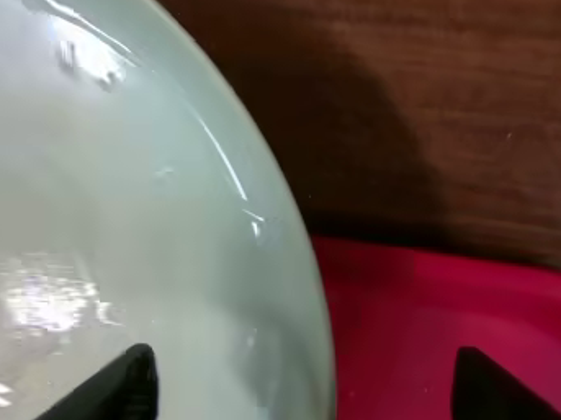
Between the tray near [555, 358] and point [139, 409], the lens is nearest to point [139, 409].
The 3D distance between the tray near [555, 358] and point [298, 142] comes to 3.1 inches.
The distance from the camera to point [120, 151] is 4.4 inches.
In camera coordinates, point [273, 84] has a depth of 5.1 inches.
